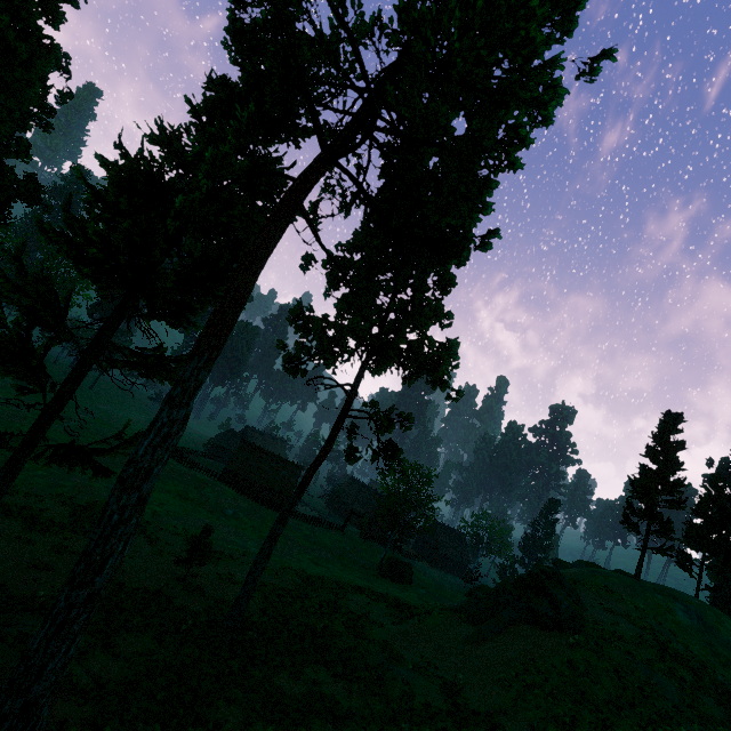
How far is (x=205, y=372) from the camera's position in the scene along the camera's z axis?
11406 mm

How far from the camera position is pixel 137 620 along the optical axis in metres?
16.9

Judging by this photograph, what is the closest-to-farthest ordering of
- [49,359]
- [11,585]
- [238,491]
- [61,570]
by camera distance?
[11,585] < [61,570] < [238,491] < [49,359]

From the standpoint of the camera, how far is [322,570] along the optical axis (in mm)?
37250

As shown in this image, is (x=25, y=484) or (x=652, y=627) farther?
(x=25, y=484)

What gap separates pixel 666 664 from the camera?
19.5m

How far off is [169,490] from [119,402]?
149ft

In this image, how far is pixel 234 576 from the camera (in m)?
27.9

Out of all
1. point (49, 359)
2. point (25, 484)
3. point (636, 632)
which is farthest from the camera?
point (49, 359)

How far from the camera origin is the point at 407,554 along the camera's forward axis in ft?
226

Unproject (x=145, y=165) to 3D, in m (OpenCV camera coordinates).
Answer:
(-9.02, -8.22, 14.99)

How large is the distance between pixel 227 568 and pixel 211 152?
95.7ft

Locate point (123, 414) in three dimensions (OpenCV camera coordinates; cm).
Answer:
(-4722, 949, 7144)

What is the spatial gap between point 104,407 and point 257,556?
6570 cm

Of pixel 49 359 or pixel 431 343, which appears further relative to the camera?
pixel 49 359

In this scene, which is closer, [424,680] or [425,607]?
[424,680]

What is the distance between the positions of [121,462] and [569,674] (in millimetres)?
46534

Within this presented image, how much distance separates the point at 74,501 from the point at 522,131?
3752cm

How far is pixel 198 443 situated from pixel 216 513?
40346 millimetres

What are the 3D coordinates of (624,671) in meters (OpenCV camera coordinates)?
(13.21, 15.60, 18.66)

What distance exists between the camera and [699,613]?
29891mm

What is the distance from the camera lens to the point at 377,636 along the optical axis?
77.3ft

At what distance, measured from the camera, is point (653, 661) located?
1959 cm
